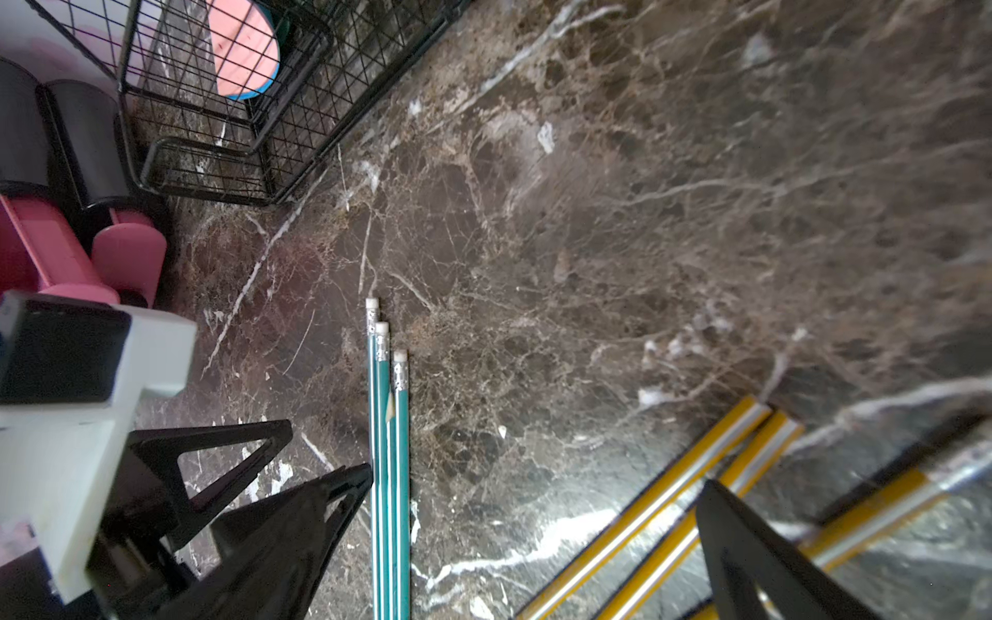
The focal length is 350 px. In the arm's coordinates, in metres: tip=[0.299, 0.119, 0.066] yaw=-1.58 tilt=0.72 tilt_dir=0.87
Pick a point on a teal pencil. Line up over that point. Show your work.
Teal pencil: pixel (401, 375)
Spot straight below the gripper: (581, 442)
Gap right in the image ≈ -0.099 m
Gap up in the image ≈ 0.014 m
Image right, in the arm's axes = (cos(yaw), sin(yaw)) = (cos(-1.58), sin(-1.58)) = (-0.009, -1.000)
Image up, in the arm's axes = (-sin(yaw), cos(yaw)) = (1.000, -0.009)
Move = gap right · image right + gap up · image up = -0.099 · (-0.009, -1.000) + 0.014 · (1.000, -0.009) = (0.015, 0.099) m
New position = tip + move = (0.299, 0.119) + (0.015, 0.099) = (0.314, 0.218) m
Distance to move = √(0.015² + 0.099²) = 0.100 m
Already lined up (within 0.02 m)? 0.100 ≥ 0.02, so no
